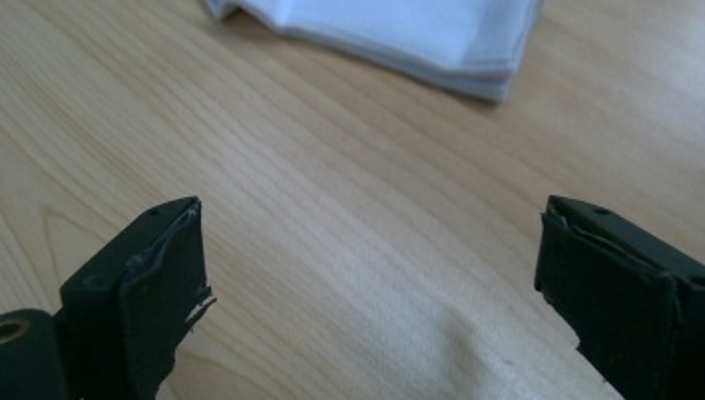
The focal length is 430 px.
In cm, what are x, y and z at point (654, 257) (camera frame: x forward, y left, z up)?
(7.2, -4.9, -0.9)

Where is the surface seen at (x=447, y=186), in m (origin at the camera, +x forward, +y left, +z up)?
(0.164, -0.035, 0.005)

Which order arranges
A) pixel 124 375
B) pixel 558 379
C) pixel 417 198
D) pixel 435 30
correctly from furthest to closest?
pixel 435 30 > pixel 417 198 > pixel 558 379 > pixel 124 375

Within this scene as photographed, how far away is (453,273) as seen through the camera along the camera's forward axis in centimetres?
14.9

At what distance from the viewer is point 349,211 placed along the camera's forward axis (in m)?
0.159

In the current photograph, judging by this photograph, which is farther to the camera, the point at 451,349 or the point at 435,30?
the point at 435,30

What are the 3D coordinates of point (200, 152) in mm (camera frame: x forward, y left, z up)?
(171, 61, 19)

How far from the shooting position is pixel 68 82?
0.189 m

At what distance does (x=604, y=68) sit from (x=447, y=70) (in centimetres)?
7.2

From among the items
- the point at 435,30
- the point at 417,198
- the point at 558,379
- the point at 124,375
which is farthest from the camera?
the point at 435,30

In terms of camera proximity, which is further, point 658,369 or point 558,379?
point 558,379

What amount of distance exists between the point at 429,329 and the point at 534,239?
0.165ft

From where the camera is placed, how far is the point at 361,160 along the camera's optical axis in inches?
6.68

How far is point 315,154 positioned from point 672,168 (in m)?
0.136

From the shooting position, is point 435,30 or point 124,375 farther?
point 435,30

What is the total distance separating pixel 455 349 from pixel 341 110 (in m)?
0.102

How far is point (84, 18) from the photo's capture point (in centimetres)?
20.8

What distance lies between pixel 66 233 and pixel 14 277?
0.85 inches

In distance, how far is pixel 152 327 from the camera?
0.070 m

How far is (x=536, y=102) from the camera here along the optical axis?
0.183 metres

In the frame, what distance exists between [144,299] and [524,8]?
17.6 cm

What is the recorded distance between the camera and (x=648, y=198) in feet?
0.534

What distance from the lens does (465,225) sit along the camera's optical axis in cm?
15.7
